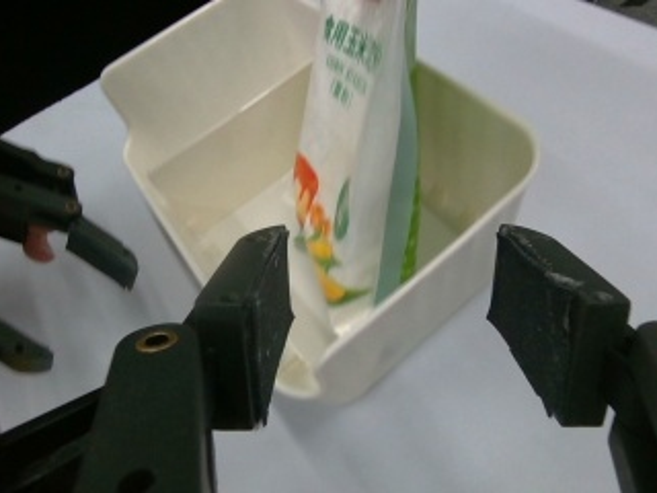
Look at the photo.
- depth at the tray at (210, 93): 31.5 cm
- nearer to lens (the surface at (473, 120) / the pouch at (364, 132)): the pouch at (364, 132)
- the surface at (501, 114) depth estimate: 17.5 cm
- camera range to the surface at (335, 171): 19.3 cm
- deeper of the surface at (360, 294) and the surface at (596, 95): the surface at (596, 95)
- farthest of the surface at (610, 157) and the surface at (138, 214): the surface at (138, 214)
